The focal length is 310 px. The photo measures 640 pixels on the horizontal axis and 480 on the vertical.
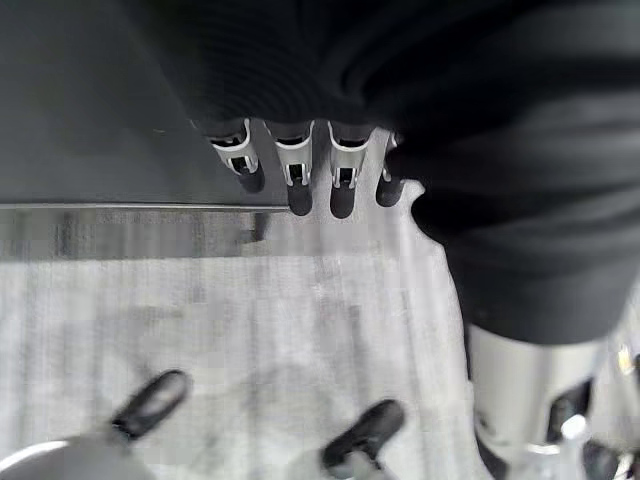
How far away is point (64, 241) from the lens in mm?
574

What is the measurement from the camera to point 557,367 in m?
0.064

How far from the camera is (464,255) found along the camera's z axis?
2.57 inches

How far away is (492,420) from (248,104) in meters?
0.114

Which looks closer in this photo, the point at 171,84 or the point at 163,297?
the point at 171,84

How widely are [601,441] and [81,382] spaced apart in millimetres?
1189

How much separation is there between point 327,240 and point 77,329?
1.620 feet

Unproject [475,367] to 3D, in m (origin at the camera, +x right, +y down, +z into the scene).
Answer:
(0.040, 0.030, 0.085)

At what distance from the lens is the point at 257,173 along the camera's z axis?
155 mm

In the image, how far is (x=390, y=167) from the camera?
0.245 ft

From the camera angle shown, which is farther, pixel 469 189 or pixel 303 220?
pixel 303 220

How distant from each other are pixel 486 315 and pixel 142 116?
0.805ft

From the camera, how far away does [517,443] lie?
0.094 meters

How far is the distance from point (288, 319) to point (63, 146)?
475 mm

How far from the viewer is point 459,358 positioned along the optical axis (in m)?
0.740

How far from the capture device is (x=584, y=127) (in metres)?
0.043

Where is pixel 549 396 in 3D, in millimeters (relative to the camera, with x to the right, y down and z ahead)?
(48, 30, 68)

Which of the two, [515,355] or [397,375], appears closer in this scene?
[515,355]

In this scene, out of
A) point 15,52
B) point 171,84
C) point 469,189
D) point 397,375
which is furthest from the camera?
point 397,375

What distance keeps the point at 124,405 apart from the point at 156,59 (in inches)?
25.16

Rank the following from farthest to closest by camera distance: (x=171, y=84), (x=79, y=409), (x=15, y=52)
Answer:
1. (x=79, y=409)
2. (x=15, y=52)
3. (x=171, y=84)

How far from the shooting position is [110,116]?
0.212 metres

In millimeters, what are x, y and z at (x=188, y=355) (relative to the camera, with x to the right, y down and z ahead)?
(-258, 181, 585)
